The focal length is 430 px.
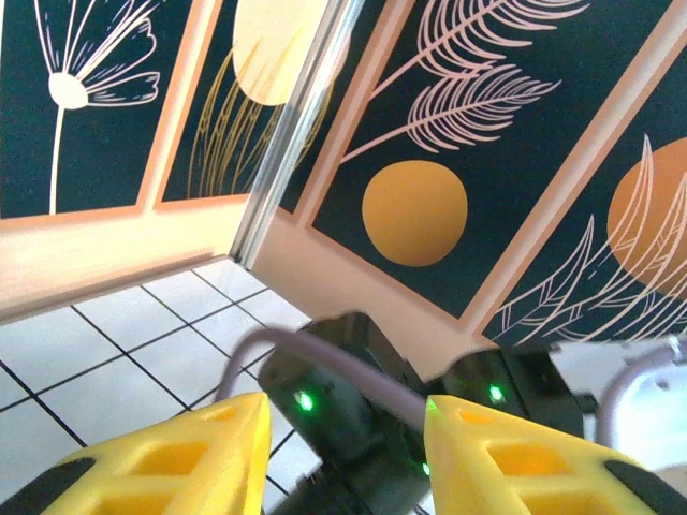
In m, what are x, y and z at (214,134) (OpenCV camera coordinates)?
(-0.182, -0.180, 0.607)

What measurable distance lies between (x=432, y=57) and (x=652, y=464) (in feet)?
1.95

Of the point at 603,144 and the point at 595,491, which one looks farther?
the point at 603,144

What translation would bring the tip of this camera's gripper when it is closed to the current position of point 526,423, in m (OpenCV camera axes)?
(0.032, -0.005, -0.018)

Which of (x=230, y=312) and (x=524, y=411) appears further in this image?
(x=230, y=312)

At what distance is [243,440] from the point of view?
2.84 inches

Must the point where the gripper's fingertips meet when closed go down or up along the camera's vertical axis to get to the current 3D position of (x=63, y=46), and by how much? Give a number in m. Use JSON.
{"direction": "up", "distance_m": 0.224}

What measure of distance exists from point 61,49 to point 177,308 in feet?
1.10

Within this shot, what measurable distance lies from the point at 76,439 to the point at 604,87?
732 mm

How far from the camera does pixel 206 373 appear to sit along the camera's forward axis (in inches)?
20.16

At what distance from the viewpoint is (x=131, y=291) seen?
57.7 centimetres

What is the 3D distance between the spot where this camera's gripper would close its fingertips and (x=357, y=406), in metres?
0.13

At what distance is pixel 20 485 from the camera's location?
1.080 ft

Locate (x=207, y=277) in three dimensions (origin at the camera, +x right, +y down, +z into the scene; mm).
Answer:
(-216, 28, 687)

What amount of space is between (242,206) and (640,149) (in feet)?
2.04

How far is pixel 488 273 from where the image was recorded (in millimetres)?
674

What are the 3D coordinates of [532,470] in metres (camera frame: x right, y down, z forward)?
(0.033, 0.036, 0.072)

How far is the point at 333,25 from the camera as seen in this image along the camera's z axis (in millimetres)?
664

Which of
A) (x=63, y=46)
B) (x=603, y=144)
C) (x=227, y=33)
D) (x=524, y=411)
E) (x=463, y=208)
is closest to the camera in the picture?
(x=524, y=411)

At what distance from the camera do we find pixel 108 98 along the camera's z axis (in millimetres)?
437

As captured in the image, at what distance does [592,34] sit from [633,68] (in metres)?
0.07

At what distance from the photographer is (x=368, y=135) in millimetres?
708

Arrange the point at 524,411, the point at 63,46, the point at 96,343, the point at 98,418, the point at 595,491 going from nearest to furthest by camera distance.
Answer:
the point at 595,491 → the point at 524,411 → the point at 63,46 → the point at 98,418 → the point at 96,343

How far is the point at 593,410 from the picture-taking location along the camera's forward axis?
210mm

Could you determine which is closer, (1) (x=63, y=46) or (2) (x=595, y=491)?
(2) (x=595, y=491)

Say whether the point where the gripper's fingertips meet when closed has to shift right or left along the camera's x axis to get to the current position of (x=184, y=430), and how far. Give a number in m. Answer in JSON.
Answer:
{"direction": "left", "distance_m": 0.029}

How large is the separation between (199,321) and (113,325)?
0.11 m
